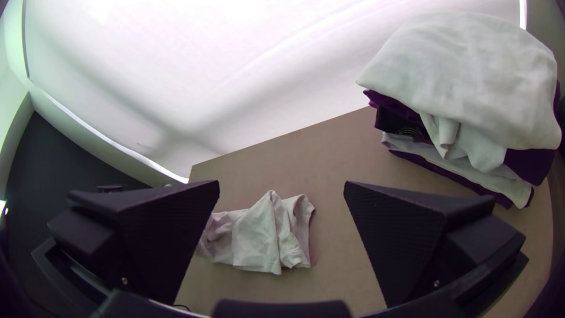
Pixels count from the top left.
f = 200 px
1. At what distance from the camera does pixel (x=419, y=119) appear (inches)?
about 9.3 inches
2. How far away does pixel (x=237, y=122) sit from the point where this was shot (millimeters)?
about 709 millimeters
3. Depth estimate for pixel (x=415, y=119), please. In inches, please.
about 9.5 inches
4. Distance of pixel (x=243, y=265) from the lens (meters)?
about 0.435 meters
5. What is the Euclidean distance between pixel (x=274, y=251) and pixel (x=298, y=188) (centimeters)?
about 16.8 centimeters
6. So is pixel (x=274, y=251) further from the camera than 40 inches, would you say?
no
